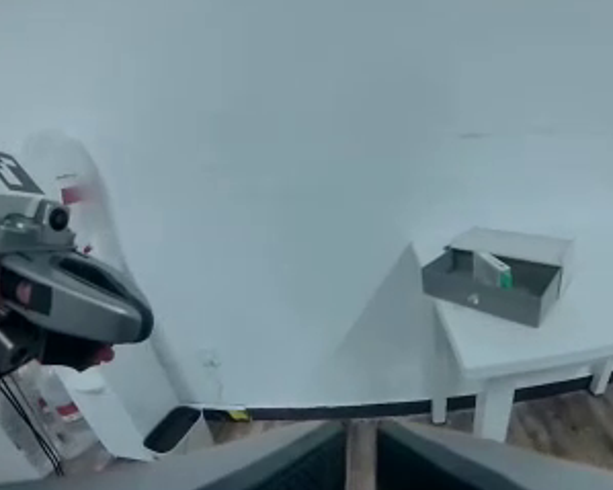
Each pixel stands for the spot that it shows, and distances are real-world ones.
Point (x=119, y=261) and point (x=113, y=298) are 108.8 centimeters apart.
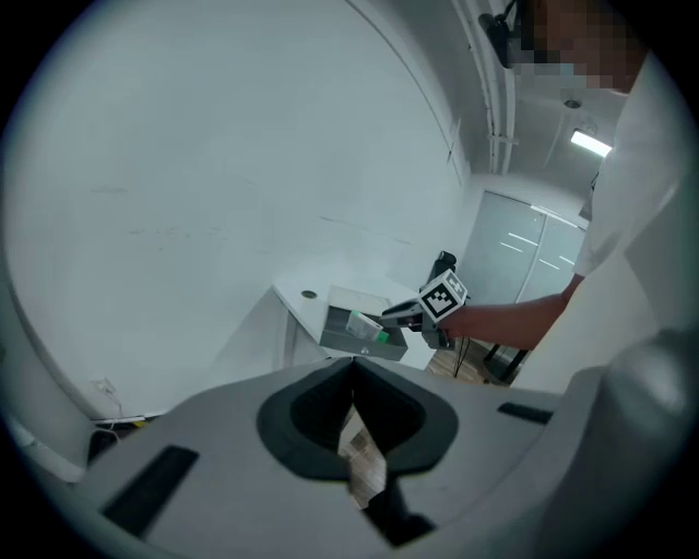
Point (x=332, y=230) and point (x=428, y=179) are 95.9 centimeters apart.
